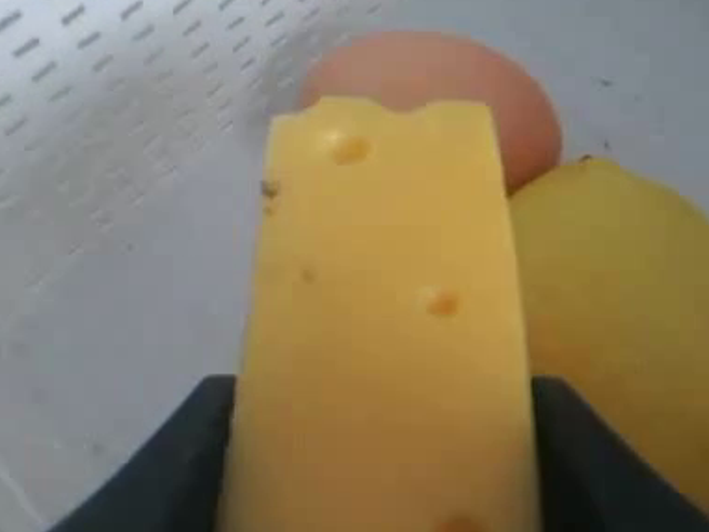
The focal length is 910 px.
Is the separation between pixel (26, 471) and the camera under 9 centimeters? Reply YES or NO.
NO.
Is the separation between pixel (652, 49) and the camera under 10 centimeters? Reply YES or NO.
NO.
Is the separation between pixel (447, 47) and the camera under 14 centimeters? Reply YES or NO.
NO.
Is the separation between pixel (10, 194) and the camera under 31 centimeters? Reply YES or NO.
YES.
Is the separation between pixel (160, 460) and the camera under 14 centimeters? Reply YES or NO.
YES.
